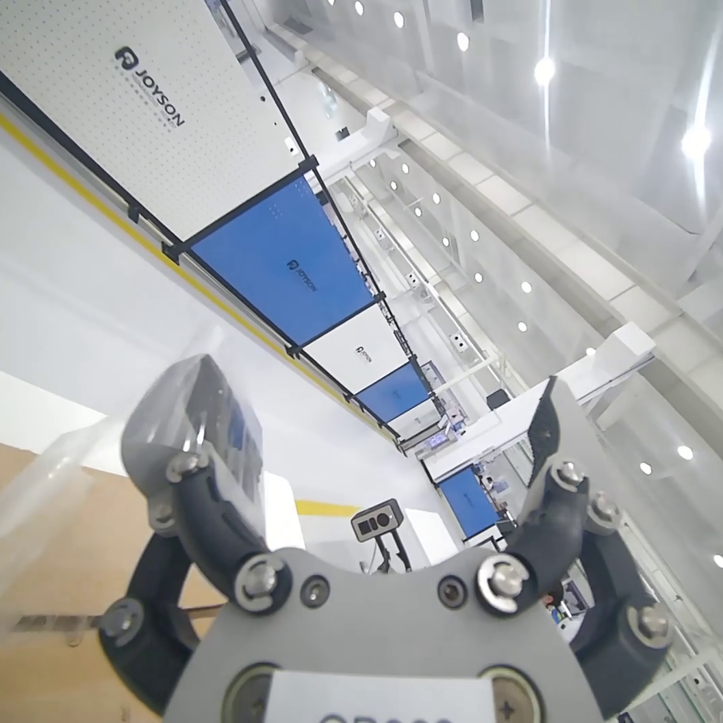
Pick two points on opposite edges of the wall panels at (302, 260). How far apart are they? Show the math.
Actual size ≈ 94.5 cm
Opposite edges: (243, 300), (340, 236)
Size in pixels = √((340 − 243)² + (300 − 236)²) = 116 px
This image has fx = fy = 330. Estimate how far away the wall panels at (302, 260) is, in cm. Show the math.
Depth = focal length × actual size / size in pixels = 330 × 94.5 / 116 = 268.8 cm
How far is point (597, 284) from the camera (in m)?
7.713
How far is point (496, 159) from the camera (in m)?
8.554
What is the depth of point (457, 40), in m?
7.169
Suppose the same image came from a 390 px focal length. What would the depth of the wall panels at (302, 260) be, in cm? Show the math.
Depth = focal length × actual size / size in pixels = 390 × 94.5 / 116 = 317.7 cm
